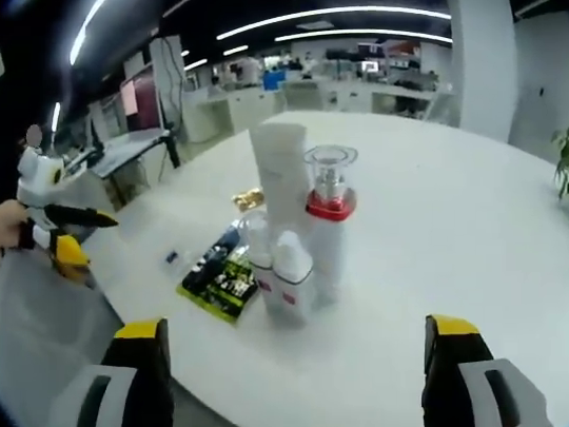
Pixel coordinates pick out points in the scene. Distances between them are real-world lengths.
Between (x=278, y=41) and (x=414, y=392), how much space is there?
214.37 inches

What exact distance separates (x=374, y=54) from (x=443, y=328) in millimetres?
5142

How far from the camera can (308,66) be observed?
4.107m

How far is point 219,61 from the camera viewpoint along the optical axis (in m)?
4.057

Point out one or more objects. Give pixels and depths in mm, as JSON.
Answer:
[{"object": "desk", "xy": [458, 274], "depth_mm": 226}, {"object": "tall white tube", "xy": [279, 174], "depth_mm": 196}, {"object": "small white bottle", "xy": [291, 279], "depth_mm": 174}]

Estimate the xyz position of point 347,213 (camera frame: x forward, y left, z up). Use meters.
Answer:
(0.171, -0.049, 0.000)

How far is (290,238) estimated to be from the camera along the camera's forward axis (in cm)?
16.6

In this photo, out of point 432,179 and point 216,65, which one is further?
point 216,65

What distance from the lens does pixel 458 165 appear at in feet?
1.544

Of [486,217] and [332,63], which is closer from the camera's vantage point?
[486,217]

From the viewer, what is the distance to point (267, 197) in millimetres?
222

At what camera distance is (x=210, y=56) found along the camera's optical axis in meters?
3.926

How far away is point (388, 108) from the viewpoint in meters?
2.587

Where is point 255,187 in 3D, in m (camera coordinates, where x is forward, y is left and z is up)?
(0.488, 0.064, 0.058)

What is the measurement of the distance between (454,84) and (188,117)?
3.781 meters

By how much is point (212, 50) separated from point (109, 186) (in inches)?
163.60

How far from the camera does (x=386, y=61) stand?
11.445 ft

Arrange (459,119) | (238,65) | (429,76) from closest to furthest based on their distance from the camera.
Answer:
1. (459,119)
2. (429,76)
3. (238,65)
